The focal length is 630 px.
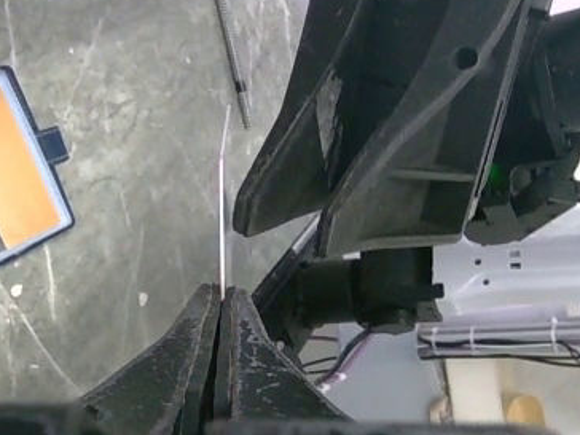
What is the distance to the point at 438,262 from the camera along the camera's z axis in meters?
0.54

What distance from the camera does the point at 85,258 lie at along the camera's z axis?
40.7 cm

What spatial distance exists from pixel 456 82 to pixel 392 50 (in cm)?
4.2

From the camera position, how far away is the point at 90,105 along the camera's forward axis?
17.01 inches

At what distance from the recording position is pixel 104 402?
7.7 centimetres

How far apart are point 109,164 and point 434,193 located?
28.1 centimetres

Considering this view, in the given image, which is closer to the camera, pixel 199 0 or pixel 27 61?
pixel 27 61

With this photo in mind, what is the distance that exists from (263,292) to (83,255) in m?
0.22

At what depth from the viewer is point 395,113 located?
0.19 meters

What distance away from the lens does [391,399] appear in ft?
2.70

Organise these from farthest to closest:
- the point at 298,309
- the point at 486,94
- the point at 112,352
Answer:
the point at 298,309
the point at 112,352
the point at 486,94

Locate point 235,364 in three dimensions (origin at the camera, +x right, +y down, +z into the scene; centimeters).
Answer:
(-0.8, 2.2, 9.3)

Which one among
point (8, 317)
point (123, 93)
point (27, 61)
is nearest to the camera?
point (8, 317)

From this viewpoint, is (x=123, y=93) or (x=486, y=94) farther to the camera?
(x=123, y=93)

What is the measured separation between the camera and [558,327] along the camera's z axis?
2.697 feet

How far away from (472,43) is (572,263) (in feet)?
1.16

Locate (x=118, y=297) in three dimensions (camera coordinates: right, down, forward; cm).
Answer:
(-12.0, 5.5, 42.8)

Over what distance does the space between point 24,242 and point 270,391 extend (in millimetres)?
303

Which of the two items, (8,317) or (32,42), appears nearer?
(8,317)

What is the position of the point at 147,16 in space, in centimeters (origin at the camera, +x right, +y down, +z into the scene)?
(-11.7, -16.4, 50.2)

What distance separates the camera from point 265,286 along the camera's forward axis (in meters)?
0.59

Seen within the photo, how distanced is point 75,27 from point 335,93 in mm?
287

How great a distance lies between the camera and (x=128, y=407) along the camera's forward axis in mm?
75
